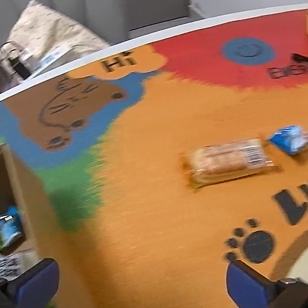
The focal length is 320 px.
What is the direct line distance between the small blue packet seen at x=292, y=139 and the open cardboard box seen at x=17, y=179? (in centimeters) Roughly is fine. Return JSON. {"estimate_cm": 29}
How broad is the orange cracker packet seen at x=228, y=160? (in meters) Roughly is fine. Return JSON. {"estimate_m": 0.04}
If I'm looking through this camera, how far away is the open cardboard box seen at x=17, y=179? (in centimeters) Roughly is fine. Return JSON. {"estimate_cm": 26}
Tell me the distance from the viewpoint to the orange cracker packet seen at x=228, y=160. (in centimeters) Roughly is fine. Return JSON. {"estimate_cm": 33}
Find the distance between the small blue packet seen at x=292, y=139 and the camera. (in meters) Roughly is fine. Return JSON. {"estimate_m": 0.32}
